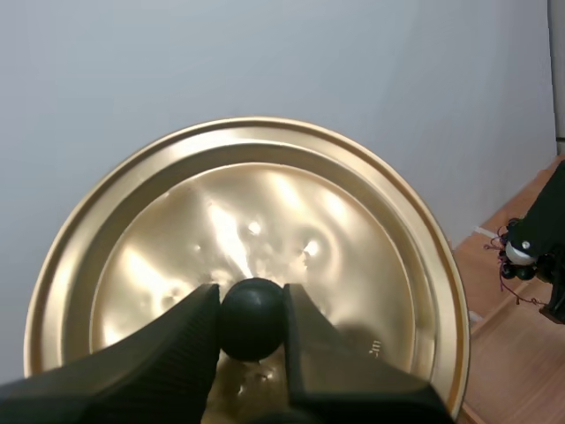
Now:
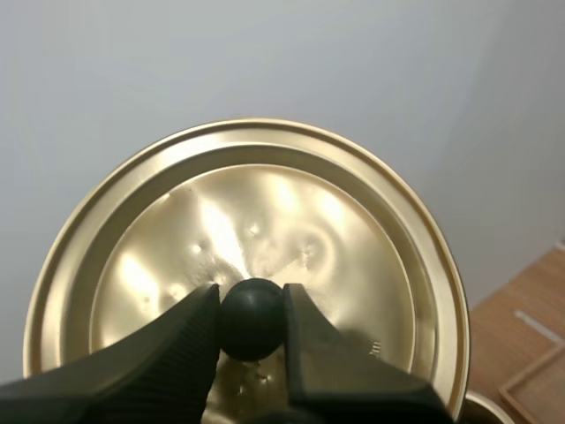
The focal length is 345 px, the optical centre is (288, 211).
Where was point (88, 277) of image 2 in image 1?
moved
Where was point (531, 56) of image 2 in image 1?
[450, 43]
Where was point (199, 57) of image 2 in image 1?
[87, 13]
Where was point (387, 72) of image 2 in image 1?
[310, 48]
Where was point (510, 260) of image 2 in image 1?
hidden
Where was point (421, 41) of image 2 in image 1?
[344, 18]
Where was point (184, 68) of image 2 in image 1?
[69, 24]
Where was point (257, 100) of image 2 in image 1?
[164, 69]
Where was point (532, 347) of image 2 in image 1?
hidden
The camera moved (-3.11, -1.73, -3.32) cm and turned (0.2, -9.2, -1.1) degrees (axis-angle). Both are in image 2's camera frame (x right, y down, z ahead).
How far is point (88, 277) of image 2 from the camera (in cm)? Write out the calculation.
Same point in image 1: it moved, so can't triangulate
Depth by eye ~ 14.3 cm
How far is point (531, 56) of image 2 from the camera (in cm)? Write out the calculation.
Same point in image 1: (450, 43)
Lens distortion: small
Corrected for the turn = (450, 43) rotated by (-0.2, 9.2, 1.1) degrees = (527, 32)
Parallax in y = 32 - 56 = -24 px
Pixels from centre = 32 - 211 = -179 px
Depth = (focal length * move down - pixels from centre * move ahead) / parallax = (345 * (-1.73) - (-179) * (-3.32)) / (-24) = (-596.85 - 594.28) / (-24) = -1191.13 / (-24) = 49.6 cm
